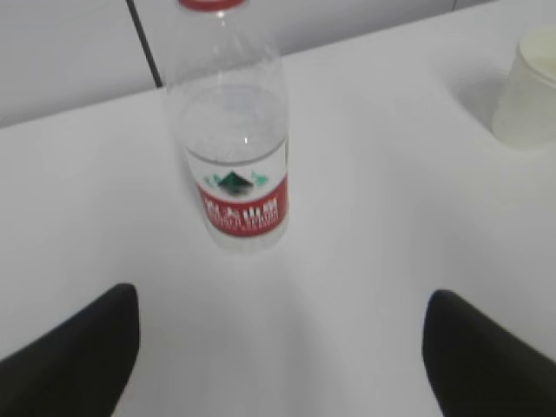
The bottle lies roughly 13.0 cm from the fingertips.
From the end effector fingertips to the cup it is 33.1 cm.
